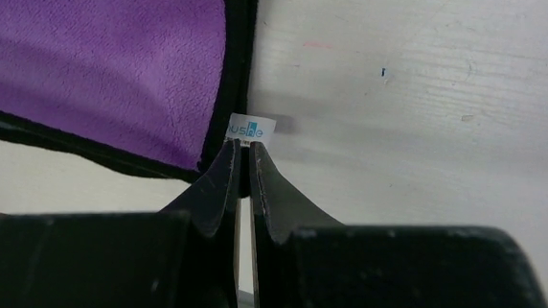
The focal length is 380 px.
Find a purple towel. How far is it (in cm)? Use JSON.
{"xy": [100, 38], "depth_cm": 20.4}
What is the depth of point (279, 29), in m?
0.18
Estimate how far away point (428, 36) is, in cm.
16.6
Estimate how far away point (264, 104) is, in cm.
20.1
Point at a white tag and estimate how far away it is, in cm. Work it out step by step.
Location: (246, 128)
Endpoints: (228, 127), (271, 135)
Size in pixels = √((271 - 228)² + (135 - 127)²) = 44 px
Real size ≈ 2.4 cm
Depth = focal length · real size / size in pixels = 380 · 2.4 / 44 = 20.7 cm
